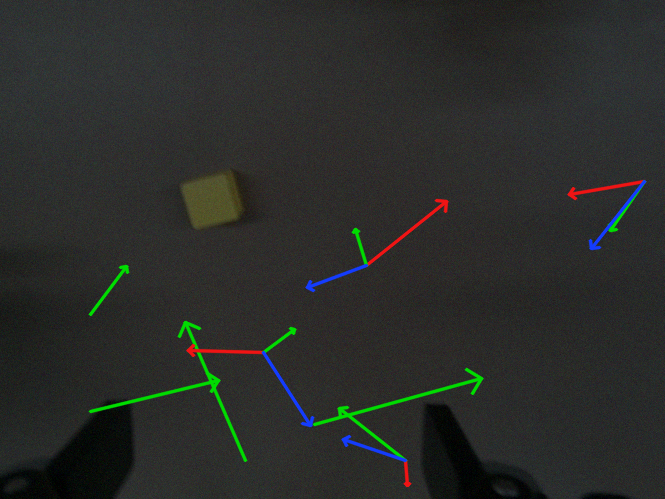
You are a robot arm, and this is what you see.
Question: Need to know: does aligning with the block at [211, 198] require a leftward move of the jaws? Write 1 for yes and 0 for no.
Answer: 1

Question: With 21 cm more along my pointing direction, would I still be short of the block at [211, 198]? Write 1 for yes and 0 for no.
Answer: 1

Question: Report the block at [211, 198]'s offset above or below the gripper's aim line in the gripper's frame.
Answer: Up by 5.7 cm.

